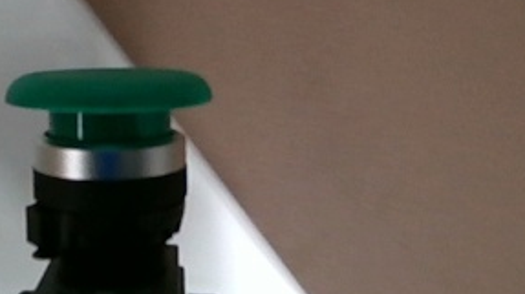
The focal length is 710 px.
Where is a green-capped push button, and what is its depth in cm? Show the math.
Location: (101, 106)
Edges: (108, 68), (108, 145)
Apparent size = 145 - 68 = 77 px
Real size: about 1.5 cm
Depth = focal length * real size / apparent size = 710 * 1.5 / 77 = 13.8 cm
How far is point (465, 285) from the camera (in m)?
0.31
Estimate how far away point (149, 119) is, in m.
0.14
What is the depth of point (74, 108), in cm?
13.0
